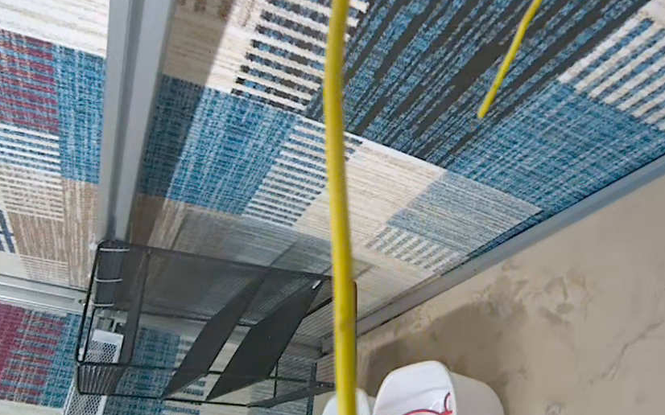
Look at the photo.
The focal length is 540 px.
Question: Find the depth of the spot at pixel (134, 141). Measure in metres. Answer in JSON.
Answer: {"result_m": 0.402}

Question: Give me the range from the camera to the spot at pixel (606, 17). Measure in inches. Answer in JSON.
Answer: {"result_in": 12.8}

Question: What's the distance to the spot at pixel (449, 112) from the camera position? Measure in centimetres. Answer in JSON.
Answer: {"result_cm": 42.8}

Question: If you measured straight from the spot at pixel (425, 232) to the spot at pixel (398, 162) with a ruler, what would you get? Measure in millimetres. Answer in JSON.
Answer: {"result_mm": 134}

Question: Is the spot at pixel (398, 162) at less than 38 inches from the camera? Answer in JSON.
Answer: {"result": true}

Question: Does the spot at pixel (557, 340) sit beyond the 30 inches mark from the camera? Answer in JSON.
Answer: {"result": false}

